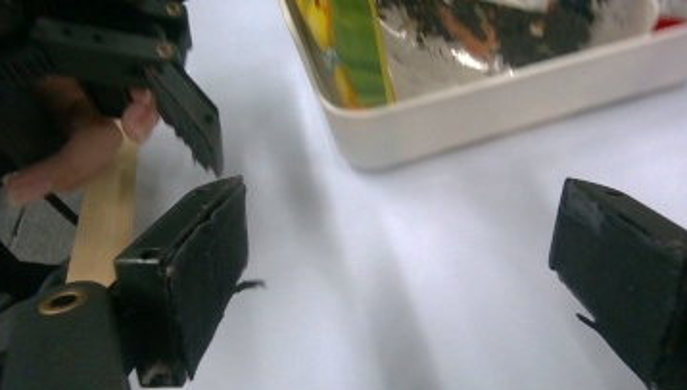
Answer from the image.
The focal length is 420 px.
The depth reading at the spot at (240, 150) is 0.259 m.
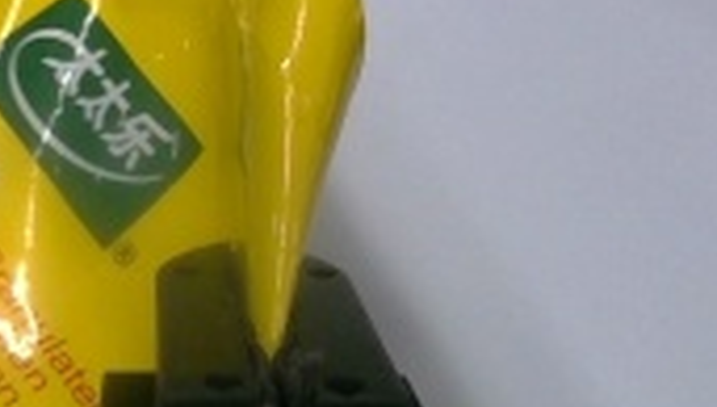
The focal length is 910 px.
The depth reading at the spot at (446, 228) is 0.245 m.
